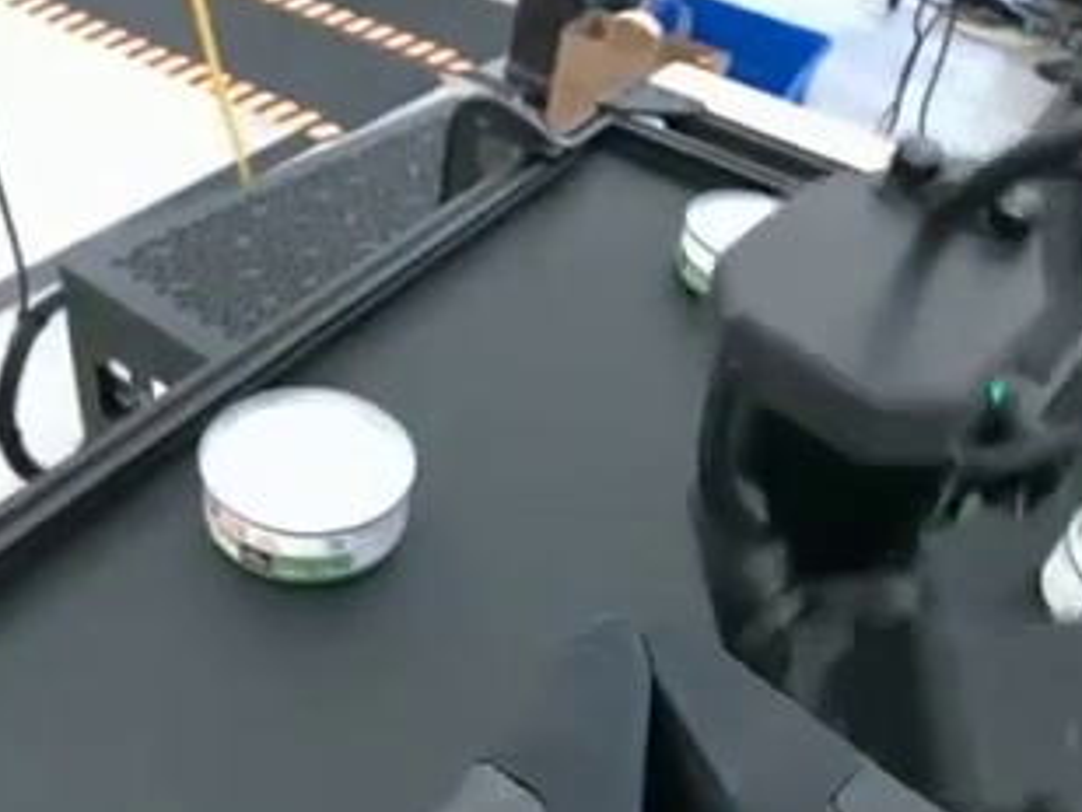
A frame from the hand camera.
Is the lid at pixel (x=302, y=449)'s width under 0.052 meters? True or false? -> false
please estimate depth for the lid at pixel (x=302, y=449)
(Unit: metres) Leave out the unit. -> 0.466
